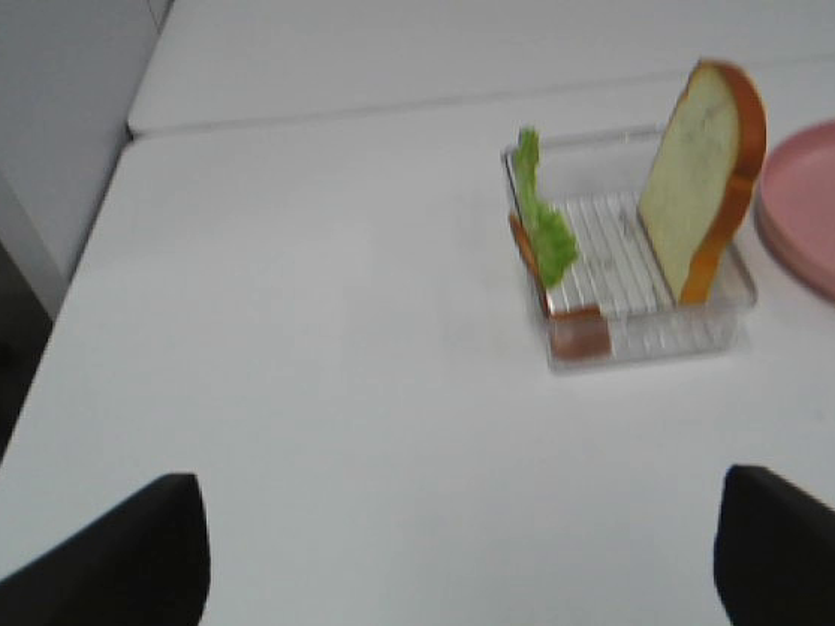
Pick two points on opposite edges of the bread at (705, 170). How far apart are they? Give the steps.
Real size ~ 14.1 cm
Edge pixels: (666, 277), (742, 72)
Size in the image = sqrt((742 - 666)**2 + (277 - 72)**2) = 219 px
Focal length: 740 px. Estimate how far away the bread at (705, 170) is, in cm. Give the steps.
Depth = focal length * real size / size in the image = 740 * 14.1 / 219 = 47.6 cm
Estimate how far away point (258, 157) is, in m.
0.676
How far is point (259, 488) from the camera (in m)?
0.437
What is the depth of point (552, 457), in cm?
43.9
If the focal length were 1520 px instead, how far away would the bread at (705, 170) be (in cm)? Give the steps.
Depth = focal length * real size / size in the image = 1520 * 14.1 / 219 = 97.9 cm
